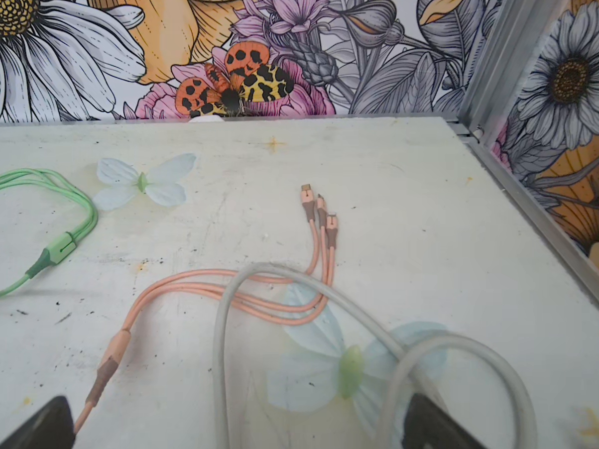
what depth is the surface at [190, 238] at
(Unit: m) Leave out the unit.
0.263
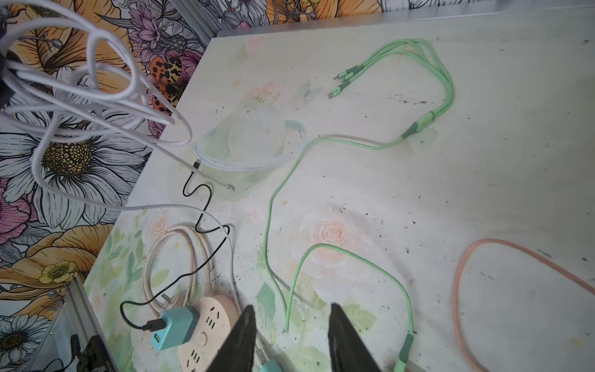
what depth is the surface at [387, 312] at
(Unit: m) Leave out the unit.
0.225
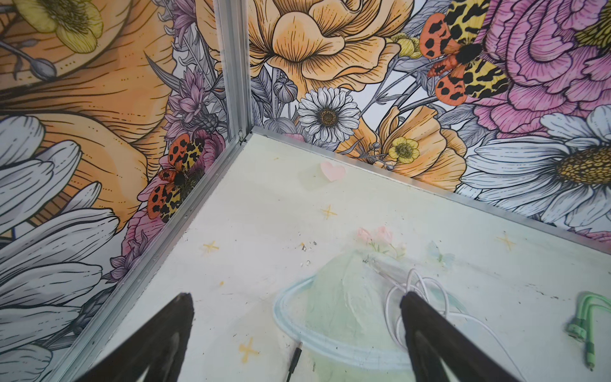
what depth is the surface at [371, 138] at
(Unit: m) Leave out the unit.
0.448
